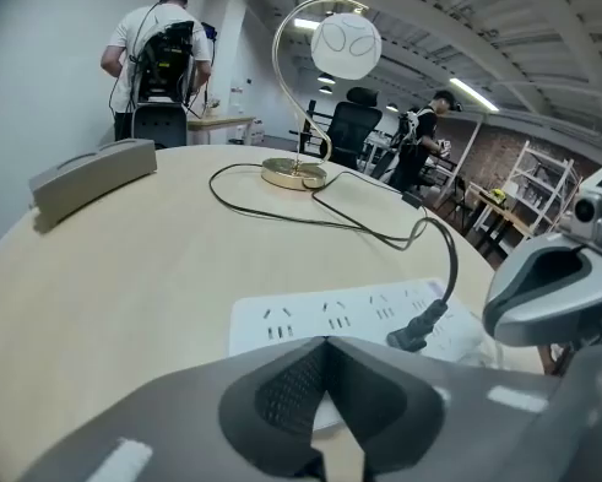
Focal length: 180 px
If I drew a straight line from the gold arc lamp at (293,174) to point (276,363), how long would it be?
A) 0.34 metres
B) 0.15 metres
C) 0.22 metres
A)
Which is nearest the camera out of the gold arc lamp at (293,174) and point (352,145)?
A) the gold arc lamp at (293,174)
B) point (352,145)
A)
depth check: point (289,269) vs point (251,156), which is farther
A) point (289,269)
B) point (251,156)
B)
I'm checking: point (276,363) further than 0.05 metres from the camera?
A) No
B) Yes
B)
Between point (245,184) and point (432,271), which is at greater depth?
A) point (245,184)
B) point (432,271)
A)
